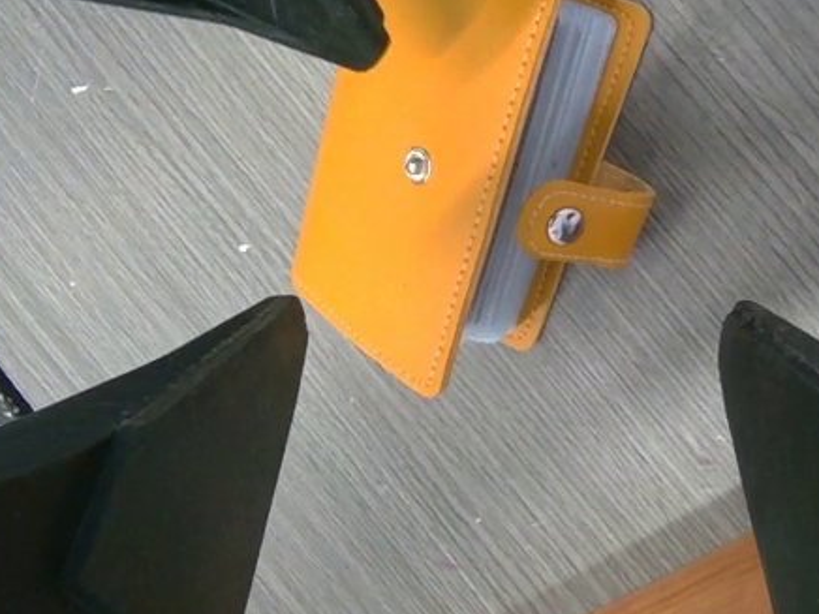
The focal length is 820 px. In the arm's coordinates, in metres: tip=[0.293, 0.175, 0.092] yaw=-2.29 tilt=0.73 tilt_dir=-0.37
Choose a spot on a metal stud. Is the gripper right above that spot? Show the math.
Metal stud: pixel (568, 218)
Going straight down, the gripper lands at: (568, 254)
Gap right in the picture ≈ 0.001 m
Gap up in the picture ≈ 0.008 m
Picture right, in the arm's axes = (cos(yaw), sin(yaw)) = (cos(-2.29), sin(-2.29)) = (-0.659, -0.752)
Picture up, in the arm's axes = (-sin(yaw), cos(yaw)) = (0.752, -0.659)
Move = gap right · picture right + gap up · picture up = 0.001 · (-0.659, -0.752) + 0.008 · (0.752, -0.659) = (0.005, -0.006) m
New position = tip + move = (0.293, 0.175) + (0.005, -0.006) = (0.298, 0.169) m
Length of the move = √(0.005² + (-0.006)²) = 0.008 m
Lined up (within 0.02 m)? 0.008 < 0.02, so yes
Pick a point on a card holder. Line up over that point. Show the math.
Card holder: pixel (406, 226)
Going straight down, the gripper lands at: (568, 254)
Gap right in the picture ≈ -0.039 m
Gap up in the picture ≈ 0.005 m
Picture right, in the arm's axes = (cos(yaw), sin(yaw)) = (cos(-2.29), sin(-2.29)) = (-0.659, -0.752)
Picture up, in the arm's axes = (-sin(yaw), cos(yaw)) = (0.752, -0.659)
Move = gap right · picture right + gap up · picture up = -0.039 · (-0.659, -0.752) + 0.005 · (0.752, -0.659) = (0.029, 0.026) m
New position = tip + move = (0.293, 0.175) + (0.029, 0.026) = (0.322, 0.201) m
Length of the move = √(0.029² + 0.026²) = 0.039 m
Lined up to begin with (within 0.02 m)? 0.039 ≥ 0.02, so no
